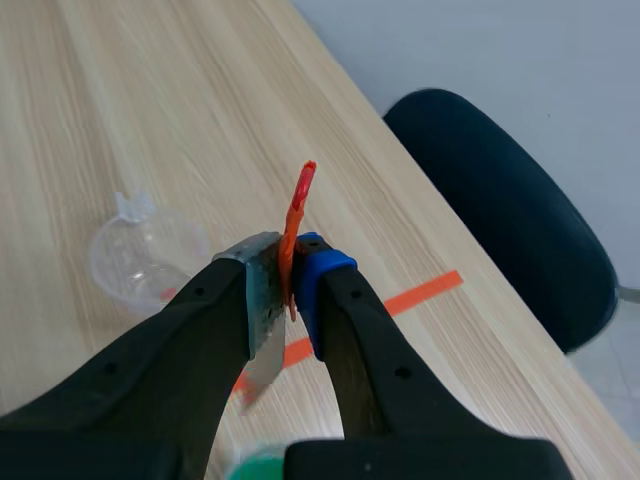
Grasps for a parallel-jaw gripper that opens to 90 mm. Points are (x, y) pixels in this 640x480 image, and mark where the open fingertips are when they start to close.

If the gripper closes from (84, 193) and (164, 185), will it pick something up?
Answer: No

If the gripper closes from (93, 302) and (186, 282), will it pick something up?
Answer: No

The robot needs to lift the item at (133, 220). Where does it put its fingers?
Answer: [[95, 231], [141, 261]]

